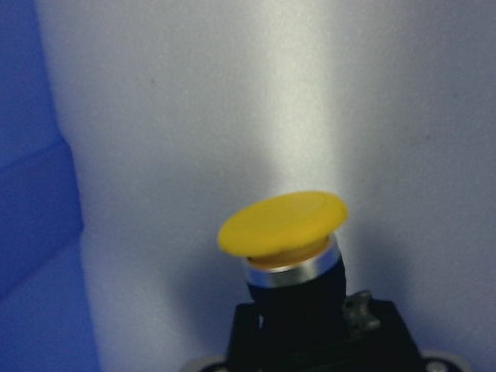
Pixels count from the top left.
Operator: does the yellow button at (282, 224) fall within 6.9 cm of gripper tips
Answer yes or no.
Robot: Yes
